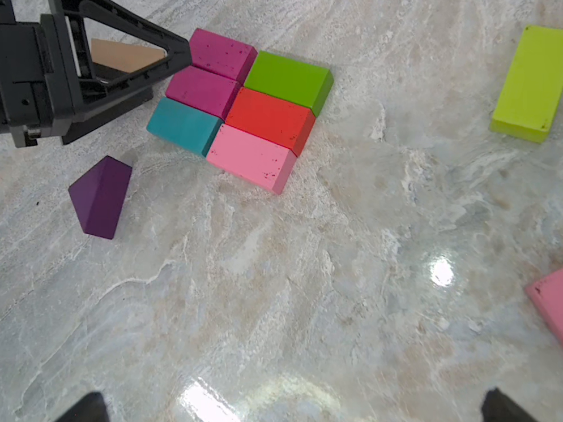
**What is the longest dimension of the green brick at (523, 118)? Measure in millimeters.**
close to 63mm

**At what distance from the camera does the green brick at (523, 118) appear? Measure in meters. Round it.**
Estimated at 0.21m.

